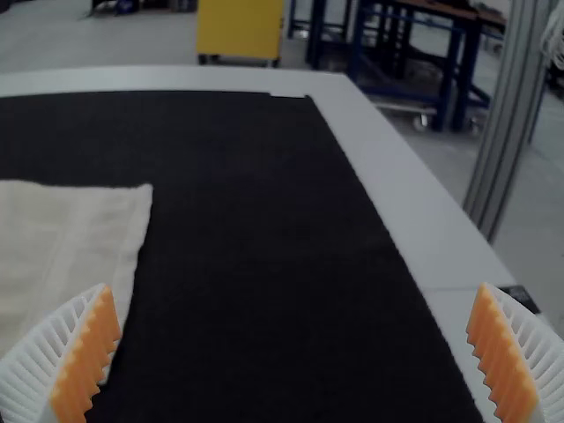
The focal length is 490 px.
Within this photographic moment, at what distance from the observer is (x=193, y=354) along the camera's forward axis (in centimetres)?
33.6

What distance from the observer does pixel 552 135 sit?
402.2cm

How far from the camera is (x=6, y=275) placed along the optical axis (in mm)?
364

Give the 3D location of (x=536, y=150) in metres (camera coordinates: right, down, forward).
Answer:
(2.058, -0.597, 3.502)

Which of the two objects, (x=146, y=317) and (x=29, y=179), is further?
(x=29, y=179)

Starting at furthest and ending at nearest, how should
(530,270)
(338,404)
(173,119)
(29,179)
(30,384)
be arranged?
1. (530,270)
2. (173,119)
3. (29,179)
4. (338,404)
5. (30,384)

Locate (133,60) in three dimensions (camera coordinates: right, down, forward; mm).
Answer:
(-1373, -1437, 3900)

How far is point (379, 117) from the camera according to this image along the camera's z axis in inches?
34.51

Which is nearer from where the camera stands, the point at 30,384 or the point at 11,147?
the point at 30,384

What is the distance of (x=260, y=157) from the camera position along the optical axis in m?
0.64

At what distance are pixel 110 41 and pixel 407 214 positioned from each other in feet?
16.15

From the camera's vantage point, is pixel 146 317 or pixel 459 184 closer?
pixel 146 317

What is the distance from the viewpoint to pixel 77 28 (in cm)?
515.3

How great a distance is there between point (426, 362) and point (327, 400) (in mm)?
90

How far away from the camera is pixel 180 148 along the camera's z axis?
2.116ft

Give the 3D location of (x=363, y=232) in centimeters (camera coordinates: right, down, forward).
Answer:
(7.9, 1.1, 51.0)

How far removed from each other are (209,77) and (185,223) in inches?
23.68

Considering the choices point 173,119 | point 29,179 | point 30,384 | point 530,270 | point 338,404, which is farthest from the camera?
point 530,270

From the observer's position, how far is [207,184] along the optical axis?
56.2 centimetres

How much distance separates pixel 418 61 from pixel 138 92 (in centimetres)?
436.4

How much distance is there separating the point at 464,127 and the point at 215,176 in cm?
330.7

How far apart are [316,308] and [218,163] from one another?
284mm

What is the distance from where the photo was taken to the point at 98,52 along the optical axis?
13.679 feet
